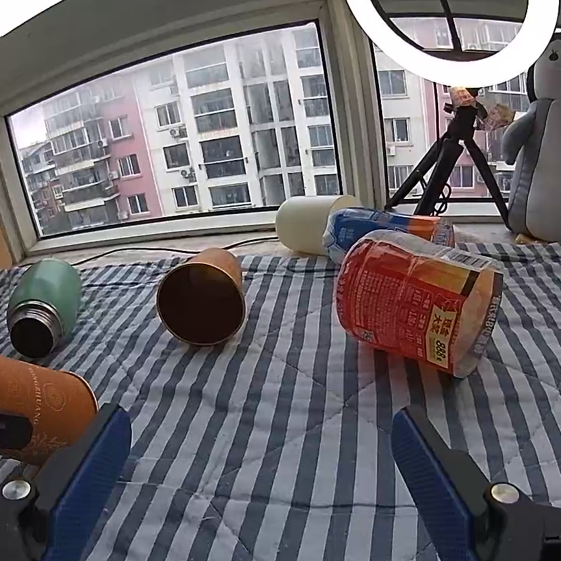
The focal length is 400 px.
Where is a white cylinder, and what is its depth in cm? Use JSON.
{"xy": [302, 218], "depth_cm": 47.2}
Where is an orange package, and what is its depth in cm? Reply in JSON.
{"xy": [421, 300], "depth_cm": 22.7}
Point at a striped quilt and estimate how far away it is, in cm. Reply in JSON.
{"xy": [262, 553], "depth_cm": 16.6}
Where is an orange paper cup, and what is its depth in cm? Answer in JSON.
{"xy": [56, 400], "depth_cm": 21.1}
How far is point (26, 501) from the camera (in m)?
0.07
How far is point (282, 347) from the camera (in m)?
0.32
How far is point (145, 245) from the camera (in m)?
0.65
